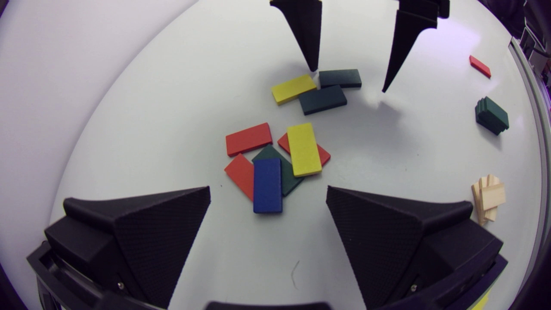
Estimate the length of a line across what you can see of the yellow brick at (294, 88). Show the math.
Actual span: about 4.2 cm
Endpoints: (274, 96), (313, 81)
Apparent span = sqrt((313 - 274)^2 + (96 - 81)^2) = 42 px
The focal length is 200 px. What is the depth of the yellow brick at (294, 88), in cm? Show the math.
Distance = focal length * actual span / apparent span = 200 * 4.2 / 42 = 20.0 cm
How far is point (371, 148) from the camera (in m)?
0.14
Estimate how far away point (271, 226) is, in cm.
13.8
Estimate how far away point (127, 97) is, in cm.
30.4
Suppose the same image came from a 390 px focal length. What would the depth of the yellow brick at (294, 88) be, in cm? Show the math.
Distance = focal length * actual span / apparent span = 390 * 4.2 / 42 = 39.0 cm
